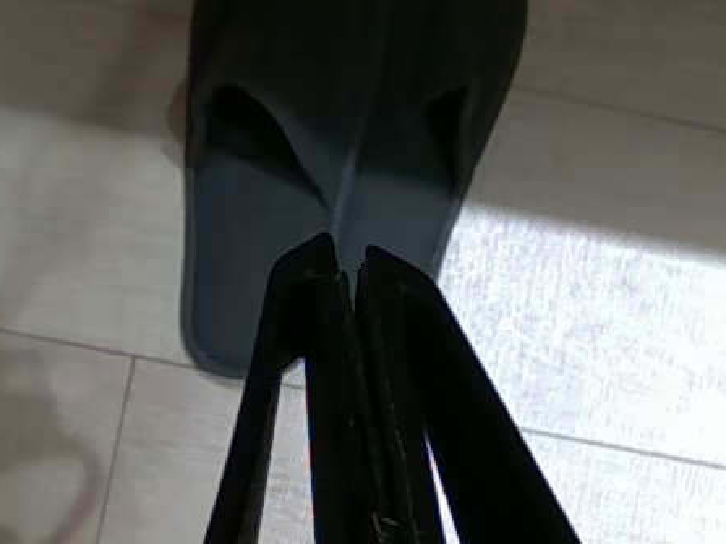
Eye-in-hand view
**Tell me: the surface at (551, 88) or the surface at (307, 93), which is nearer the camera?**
surface at (307, 93)

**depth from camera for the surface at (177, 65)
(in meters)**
0.602

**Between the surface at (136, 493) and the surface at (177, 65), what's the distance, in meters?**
0.245

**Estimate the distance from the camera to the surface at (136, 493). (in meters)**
0.572

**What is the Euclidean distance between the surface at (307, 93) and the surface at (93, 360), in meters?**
0.191

